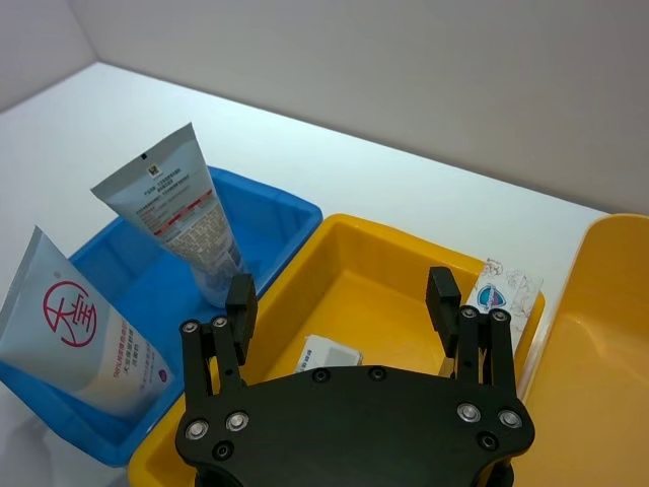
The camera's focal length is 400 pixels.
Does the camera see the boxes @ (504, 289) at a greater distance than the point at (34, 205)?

no

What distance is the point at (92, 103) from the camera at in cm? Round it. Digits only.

65

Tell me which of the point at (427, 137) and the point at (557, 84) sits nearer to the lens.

point at (557, 84)

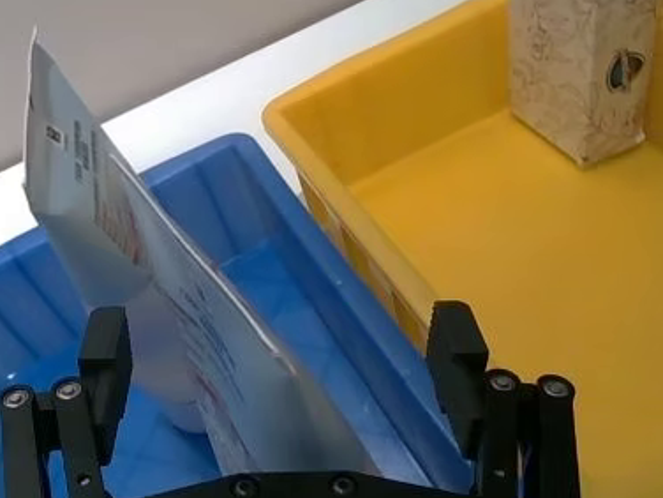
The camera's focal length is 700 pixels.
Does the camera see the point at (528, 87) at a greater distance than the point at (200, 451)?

yes

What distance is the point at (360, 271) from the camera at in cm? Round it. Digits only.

28

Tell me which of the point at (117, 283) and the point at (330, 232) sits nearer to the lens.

point at (117, 283)

